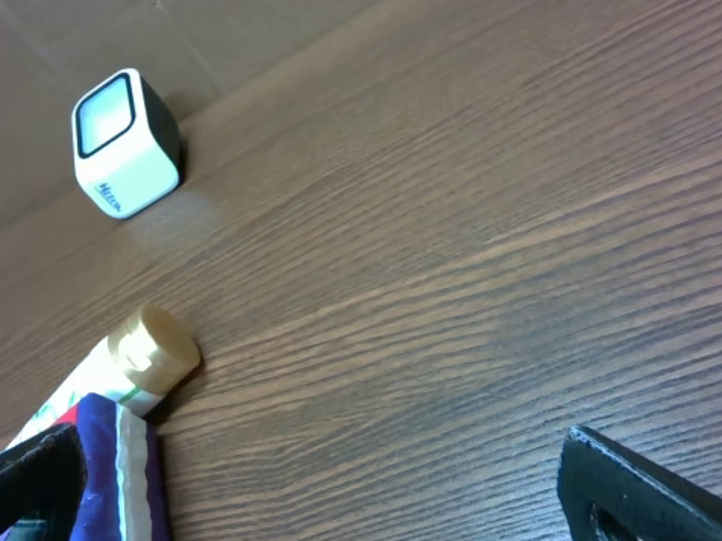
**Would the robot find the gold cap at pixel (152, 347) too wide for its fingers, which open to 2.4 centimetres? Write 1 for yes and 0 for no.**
1

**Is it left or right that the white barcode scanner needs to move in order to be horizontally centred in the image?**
right

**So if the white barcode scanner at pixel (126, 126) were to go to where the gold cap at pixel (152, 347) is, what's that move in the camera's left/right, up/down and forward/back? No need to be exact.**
right by 9 centimetres, down by 18 centimetres, back by 19 centimetres

